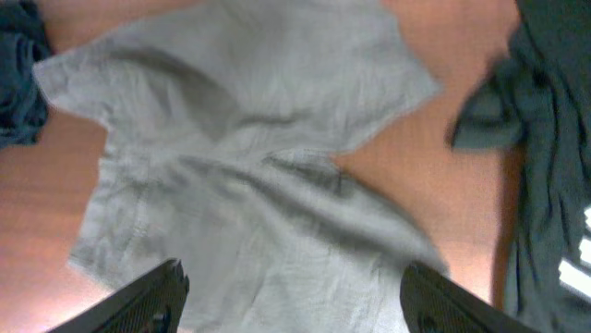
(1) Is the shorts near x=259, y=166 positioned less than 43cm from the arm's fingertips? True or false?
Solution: true
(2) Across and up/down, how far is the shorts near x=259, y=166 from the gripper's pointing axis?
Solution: left: 5.0cm, down: 10.6cm
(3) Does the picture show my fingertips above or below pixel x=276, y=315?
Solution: above
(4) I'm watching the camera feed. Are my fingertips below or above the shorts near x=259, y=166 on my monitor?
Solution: below
